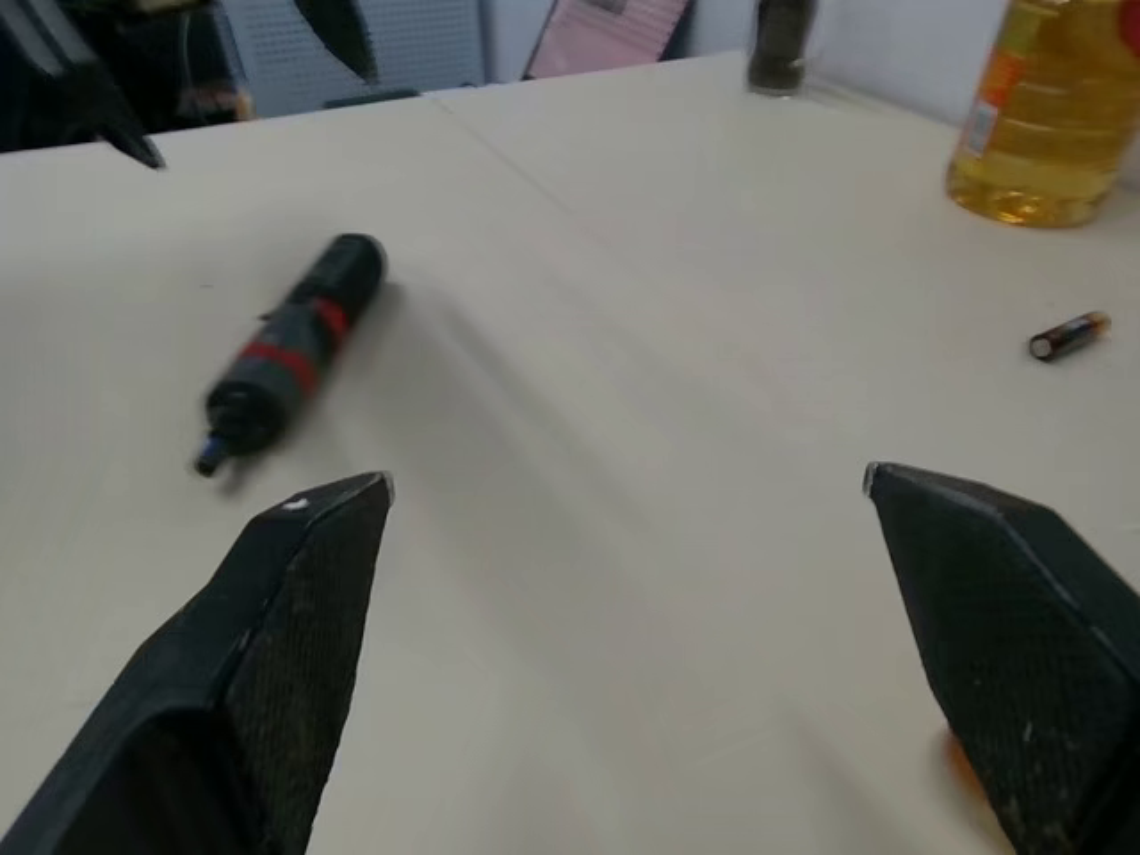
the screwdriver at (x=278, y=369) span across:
35 mm.
